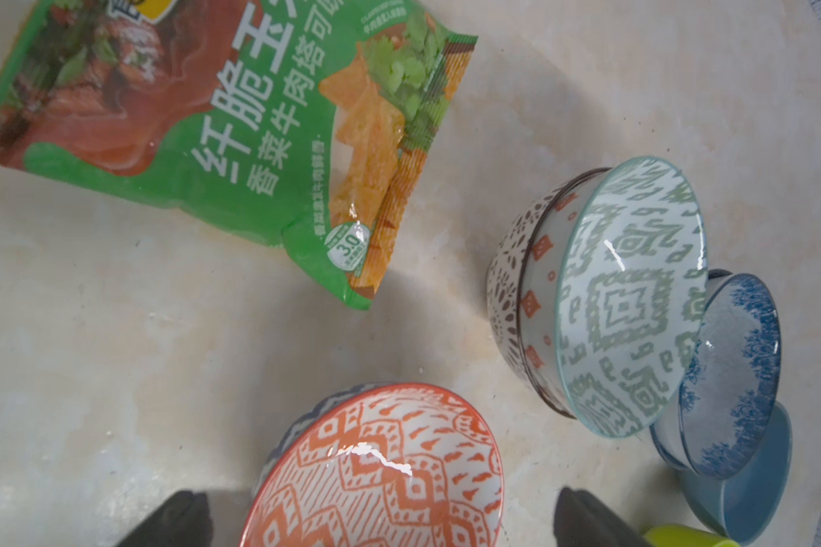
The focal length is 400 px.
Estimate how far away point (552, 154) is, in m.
0.249
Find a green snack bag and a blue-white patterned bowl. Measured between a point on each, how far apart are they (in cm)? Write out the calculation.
Green snack bag: pixel (228, 77), depth ≈ 12.9 cm
Blue-white patterned bowl: pixel (707, 431), depth ≈ 25.8 cm
Offset across the image ≈ 31.0 cm
Depth offset = 25.8 - 12.9 = 12.9 cm
Distance = √(offset across the image² + depth offset²) = √(31.0² + 12.9²) = 33.6 cm
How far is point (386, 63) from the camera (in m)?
0.161
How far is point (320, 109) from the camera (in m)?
0.141
